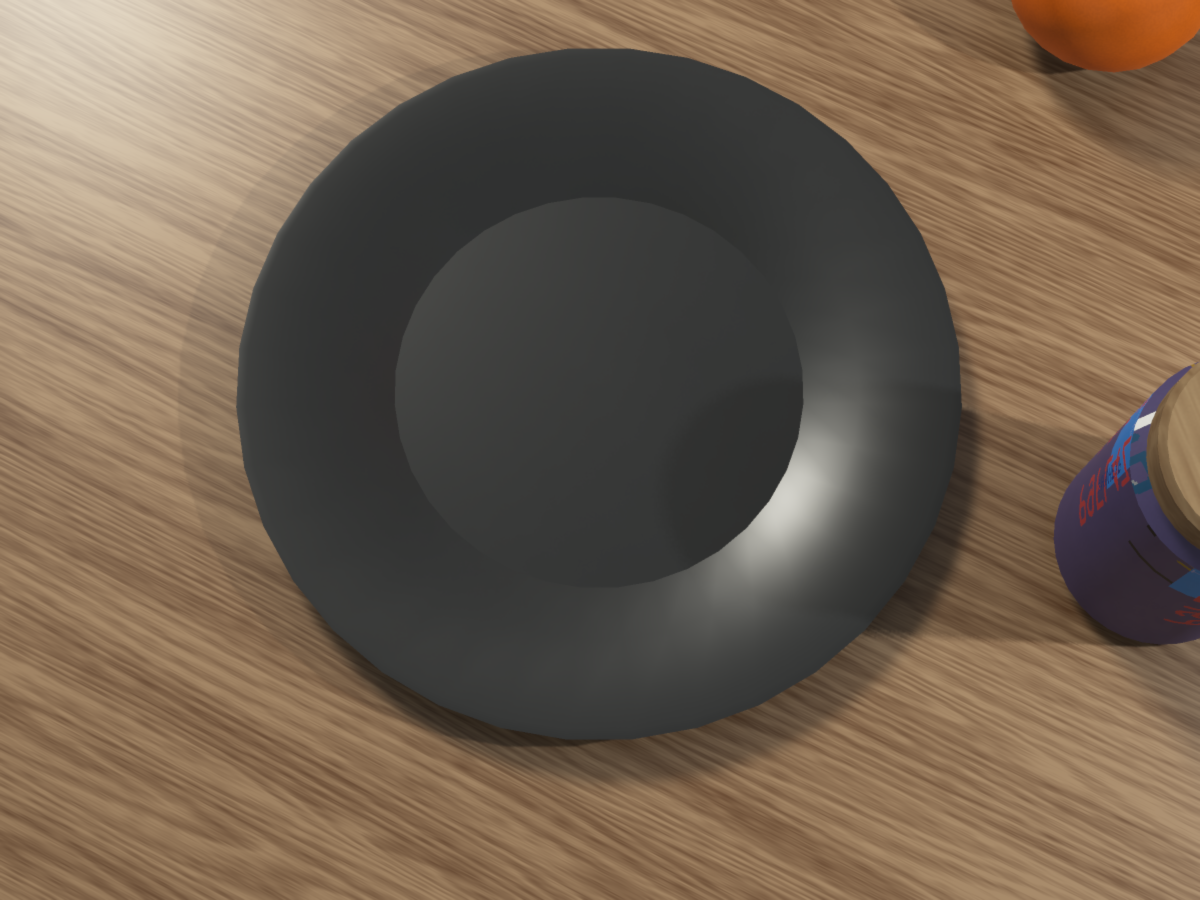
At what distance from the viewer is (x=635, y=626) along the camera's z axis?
600 mm

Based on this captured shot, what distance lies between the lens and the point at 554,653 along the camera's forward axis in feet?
1.954

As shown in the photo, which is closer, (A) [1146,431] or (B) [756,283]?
(A) [1146,431]

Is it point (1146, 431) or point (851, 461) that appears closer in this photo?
point (1146, 431)

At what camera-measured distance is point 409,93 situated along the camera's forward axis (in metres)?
0.658

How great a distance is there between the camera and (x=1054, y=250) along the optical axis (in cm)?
64.3

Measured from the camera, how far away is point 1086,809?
23.38 inches

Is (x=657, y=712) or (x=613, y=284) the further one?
(x=613, y=284)

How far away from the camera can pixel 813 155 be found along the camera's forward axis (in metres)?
0.637

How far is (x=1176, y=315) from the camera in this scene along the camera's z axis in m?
0.637

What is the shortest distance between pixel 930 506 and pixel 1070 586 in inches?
1.97

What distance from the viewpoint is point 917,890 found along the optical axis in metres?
0.587

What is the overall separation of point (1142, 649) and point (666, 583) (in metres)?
0.151

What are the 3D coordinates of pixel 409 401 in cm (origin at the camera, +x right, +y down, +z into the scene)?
(-6.1, -1.6, 62.5)

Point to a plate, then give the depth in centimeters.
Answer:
(599, 393), 62.5 centimeters

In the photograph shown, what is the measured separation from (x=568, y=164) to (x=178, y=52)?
14.1cm

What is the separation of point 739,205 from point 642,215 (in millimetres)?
32

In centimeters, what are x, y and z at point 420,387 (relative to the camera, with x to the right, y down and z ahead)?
(-5.8, -2.0, 62.6)
